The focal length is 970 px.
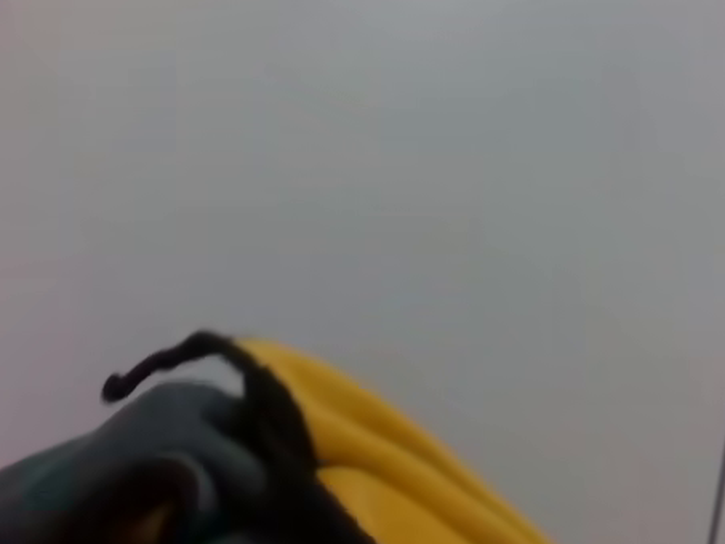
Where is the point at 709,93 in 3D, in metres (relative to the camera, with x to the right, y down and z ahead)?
(0.177, -0.091, 0.495)

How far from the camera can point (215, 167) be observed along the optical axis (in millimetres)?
496

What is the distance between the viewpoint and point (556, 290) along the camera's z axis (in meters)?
0.472

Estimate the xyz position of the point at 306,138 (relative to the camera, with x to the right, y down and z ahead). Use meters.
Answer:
(-0.029, -0.069, 0.498)

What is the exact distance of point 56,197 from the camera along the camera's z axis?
0.495m

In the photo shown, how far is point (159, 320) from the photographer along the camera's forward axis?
1.560 ft

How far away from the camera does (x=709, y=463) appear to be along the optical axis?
1.483ft

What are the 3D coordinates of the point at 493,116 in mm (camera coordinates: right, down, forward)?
(67, -80, 497)

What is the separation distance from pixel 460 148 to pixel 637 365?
0.137m

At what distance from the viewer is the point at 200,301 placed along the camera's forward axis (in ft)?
1.566

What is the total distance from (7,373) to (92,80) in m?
0.156

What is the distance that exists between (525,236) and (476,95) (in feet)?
0.261

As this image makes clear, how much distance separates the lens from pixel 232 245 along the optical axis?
48.5 cm

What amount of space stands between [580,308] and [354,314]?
0.109m

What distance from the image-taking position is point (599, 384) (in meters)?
0.460

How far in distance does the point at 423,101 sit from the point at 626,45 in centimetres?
11.0

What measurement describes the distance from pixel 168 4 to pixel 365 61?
112 mm

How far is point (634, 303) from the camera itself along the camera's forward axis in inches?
18.50
